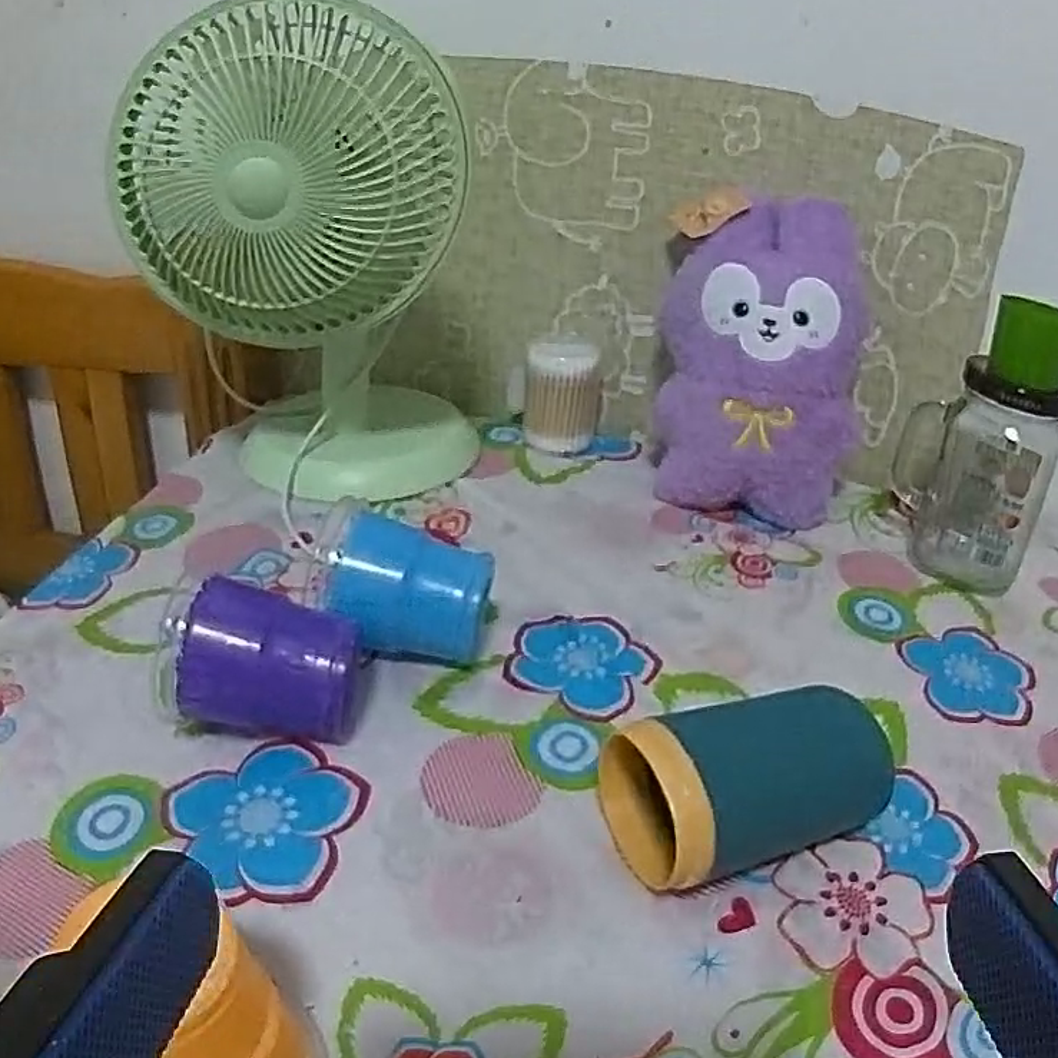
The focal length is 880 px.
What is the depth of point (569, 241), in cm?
60.6
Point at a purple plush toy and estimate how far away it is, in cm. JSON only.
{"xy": [766, 311], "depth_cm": 53.0}
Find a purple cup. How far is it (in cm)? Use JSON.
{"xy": [248, 659], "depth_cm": 34.0}
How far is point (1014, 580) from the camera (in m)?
0.523
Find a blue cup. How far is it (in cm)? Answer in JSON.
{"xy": [415, 594], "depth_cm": 39.5}
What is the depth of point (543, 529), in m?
0.549
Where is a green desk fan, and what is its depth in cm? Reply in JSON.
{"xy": [288, 149], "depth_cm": 39.5}
